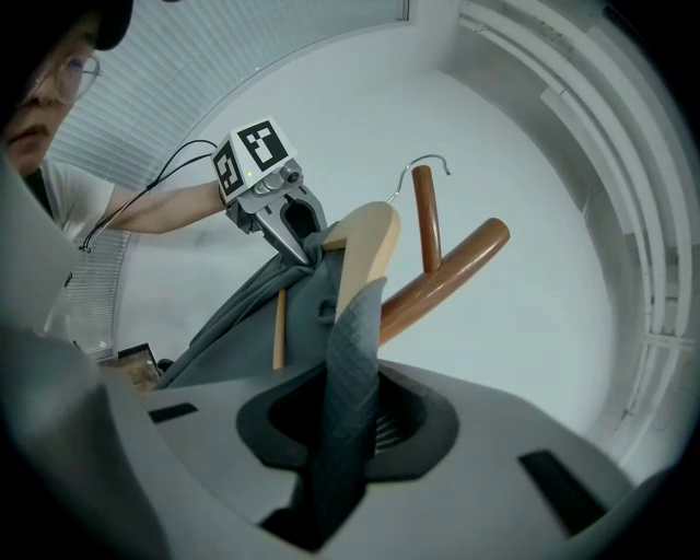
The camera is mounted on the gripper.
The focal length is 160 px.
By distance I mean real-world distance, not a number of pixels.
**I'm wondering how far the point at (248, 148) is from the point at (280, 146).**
1.4 inches.

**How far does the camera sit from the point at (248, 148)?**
5.2 inches.

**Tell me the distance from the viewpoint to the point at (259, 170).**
5.7 inches.

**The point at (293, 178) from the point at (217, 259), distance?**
13.3 inches.

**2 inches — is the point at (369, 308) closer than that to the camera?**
No.

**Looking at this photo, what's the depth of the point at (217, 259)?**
14.2 inches.

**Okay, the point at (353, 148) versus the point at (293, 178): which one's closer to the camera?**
The point at (293, 178).

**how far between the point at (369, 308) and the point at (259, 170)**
6.9 inches.

